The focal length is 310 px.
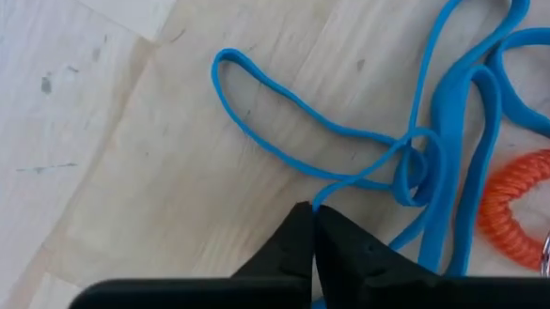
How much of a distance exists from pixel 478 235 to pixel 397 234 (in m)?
0.029

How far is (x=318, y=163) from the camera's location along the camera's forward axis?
0.344 ft

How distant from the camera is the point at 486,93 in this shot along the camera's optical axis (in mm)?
98

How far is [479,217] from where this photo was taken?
10.2 centimetres

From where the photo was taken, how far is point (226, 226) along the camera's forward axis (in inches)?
4.26

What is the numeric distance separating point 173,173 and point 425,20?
100mm

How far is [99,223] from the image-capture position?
11.0 centimetres

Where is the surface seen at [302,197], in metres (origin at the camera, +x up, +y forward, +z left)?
(-0.015, 0.106, -0.010)

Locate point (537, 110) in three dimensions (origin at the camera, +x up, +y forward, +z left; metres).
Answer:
(0.015, 0.100, -0.089)

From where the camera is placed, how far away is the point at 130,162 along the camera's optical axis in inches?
4.22

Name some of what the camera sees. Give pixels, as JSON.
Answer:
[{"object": "orange ring", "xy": [532, 212]}, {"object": "blue ring", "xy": [358, 147]}]

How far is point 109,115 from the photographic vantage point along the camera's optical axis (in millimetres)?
106

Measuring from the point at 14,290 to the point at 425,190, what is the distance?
0.151 metres

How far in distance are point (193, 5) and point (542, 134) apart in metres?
0.125

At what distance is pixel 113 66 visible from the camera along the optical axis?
0.343ft
